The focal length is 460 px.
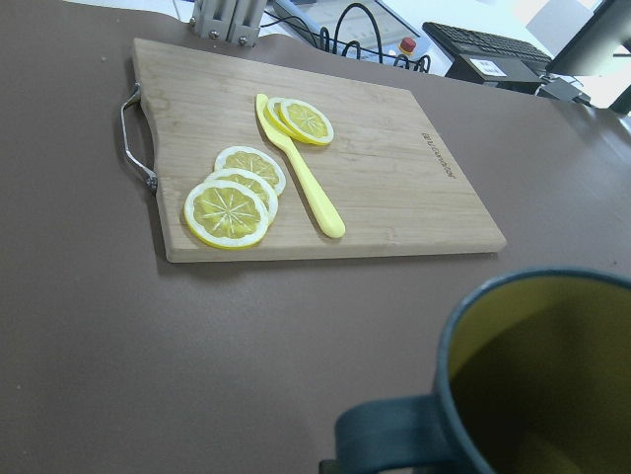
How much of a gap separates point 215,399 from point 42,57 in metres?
0.317

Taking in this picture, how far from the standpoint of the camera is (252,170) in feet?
1.197

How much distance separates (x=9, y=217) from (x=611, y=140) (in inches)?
36.07

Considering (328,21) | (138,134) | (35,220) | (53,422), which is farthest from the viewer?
(328,21)

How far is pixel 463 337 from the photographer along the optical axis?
0.142 metres

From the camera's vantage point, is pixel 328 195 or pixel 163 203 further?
pixel 328 195

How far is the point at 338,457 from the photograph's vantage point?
4.70 inches

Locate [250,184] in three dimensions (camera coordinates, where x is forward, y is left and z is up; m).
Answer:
(0.347, 0.049, 0.042)

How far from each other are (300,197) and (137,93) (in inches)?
6.39

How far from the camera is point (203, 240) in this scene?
30.4cm

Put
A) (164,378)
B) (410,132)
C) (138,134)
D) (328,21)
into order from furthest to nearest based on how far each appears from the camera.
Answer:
1. (328,21)
2. (410,132)
3. (138,134)
4. (164,378)

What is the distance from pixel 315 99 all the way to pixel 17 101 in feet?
0.866

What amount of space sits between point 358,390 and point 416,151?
0.926 ft

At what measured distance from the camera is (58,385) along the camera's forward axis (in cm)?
23.6

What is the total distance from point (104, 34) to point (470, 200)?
395 millimetres

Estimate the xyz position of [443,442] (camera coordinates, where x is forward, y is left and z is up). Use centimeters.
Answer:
(10.9, -3.0, -4.8)

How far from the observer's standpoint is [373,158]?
0.451 meters

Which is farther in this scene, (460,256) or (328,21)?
(328,21)

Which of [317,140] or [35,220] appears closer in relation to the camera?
[35,220]

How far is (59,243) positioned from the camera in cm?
28.4

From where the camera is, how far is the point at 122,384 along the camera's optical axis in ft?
0.818

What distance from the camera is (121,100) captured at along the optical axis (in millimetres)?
386

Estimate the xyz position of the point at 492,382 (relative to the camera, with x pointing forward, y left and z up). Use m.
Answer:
(0.162, -0.062, -0.050)
